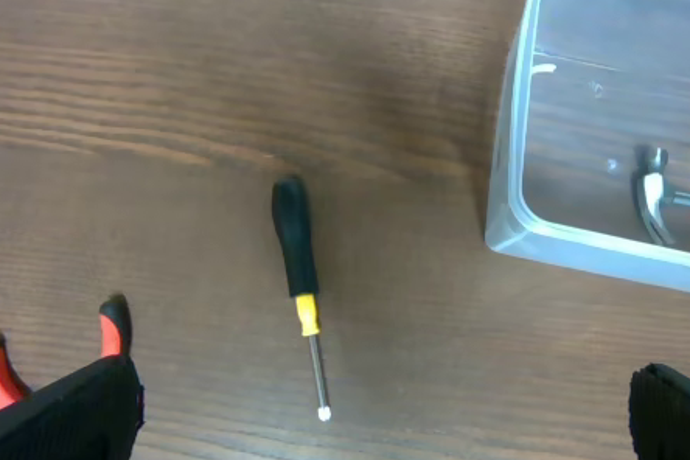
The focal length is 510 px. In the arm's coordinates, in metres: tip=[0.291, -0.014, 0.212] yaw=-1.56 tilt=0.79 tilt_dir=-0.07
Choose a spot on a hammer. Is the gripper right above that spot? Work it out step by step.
Hammer: pixel (655, 193)
Spot straight below the gripper: (353, 385)
Error right in the picture ≈ 0.204 m
Error up in the picture ≈ 0.125 m
Picture right, in the arm's axes = (cos(yaw), sin(yaw)) = (cos(-1.56), sin(-1.56)) = (0.011, -1.000)
Picture up, in the arm's axes = (-sin(yaw), cos(yaw)) = (1.000, 0.011)
Move = error right · picture right + error up · picture up = 0.204 · (0.011, -1.000) + 0.125 · (1.000, 0.011) = (0.127, -0.203) m
Target = tip + move = (0.291, -0.014) + (0.127, -0.203) = (0.418, -0.217) m
Distance to move = √(0.127² + (-0.203)²) = 0.239 m
Lined up (within 0.02 m)? 0.239 ≥ 0.02, so no
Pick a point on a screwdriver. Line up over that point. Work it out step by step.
Screwdriver: pixel (292, 223)
Spot straight below the gripper: (353, 385)
Error right in the picture ≈ -0.041 m
Error up in the picture ≈ 0.096 m
Picture right, in the arm's axes = (cos(yaw), sin(yaw)) = (cos(-1.56), sin(-1.56)) = (0.011, -1.000)
Picture up, in the arm's axes = (-sin(yaw), cos(yaw)) = (1.000, 0.011)
Move = error right · picture right + error up · picture up = -0.041 · (0.011, -1.000) + 0.096 · (1.000, 0.011) = (0.096, 0.042) m
Target = tip + move = (0.291, -0.014) + (0.096, 0.042) = (0.387, 0.028) m
Distance to move = √(0.096² + 0.042²) = 0.105 m
Lined up already (within 0.02 m)? 0.105 ≥ 0.02, so no
